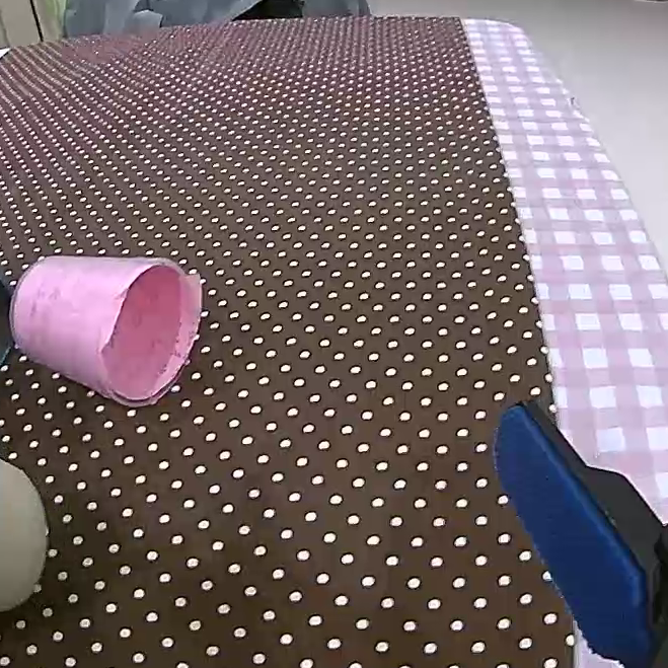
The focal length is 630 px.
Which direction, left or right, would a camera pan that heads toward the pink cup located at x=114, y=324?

left

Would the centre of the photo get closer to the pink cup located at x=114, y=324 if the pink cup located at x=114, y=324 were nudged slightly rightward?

yes

